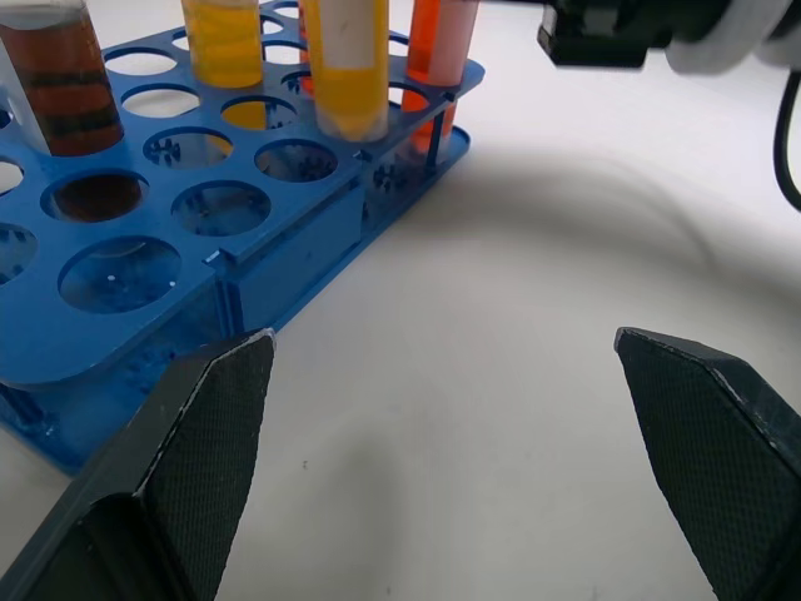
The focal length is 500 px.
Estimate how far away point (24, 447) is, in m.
0.13
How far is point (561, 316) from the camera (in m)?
0.19
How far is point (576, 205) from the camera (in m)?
0.25
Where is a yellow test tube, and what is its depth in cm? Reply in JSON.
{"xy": [346, 30], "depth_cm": 15.7}
